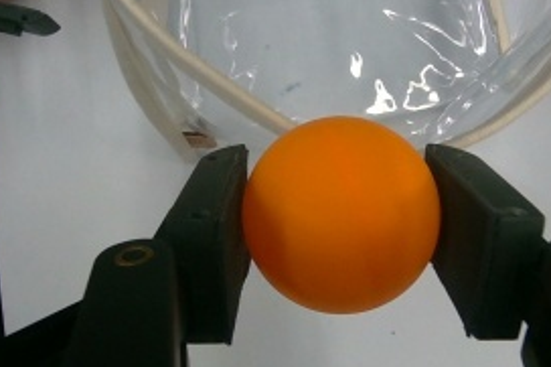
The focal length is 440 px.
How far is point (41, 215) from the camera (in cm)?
33.7
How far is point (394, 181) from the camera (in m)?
0.091
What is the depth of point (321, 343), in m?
0.315
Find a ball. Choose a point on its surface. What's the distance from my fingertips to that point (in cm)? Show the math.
Where the fingertips would meet: at (339, 224), depth ≈ 11.2 cm
Ball: at (341, 213), depth ≈ 8.8 cm
Ahead = object depth - fingertip depth = 8.8 - 11.2 = -2.4 cm
Right of the fingertips ≈ -0.2 cm
Down from the fingertips ≈ -0.4 cm
Straight-line distance = sqrt(ahead^2 + right^2 + down^2) = sqrt((-2.4)^2 + (-0.2)^2 + (-0.4)^2) = 2.4 cm
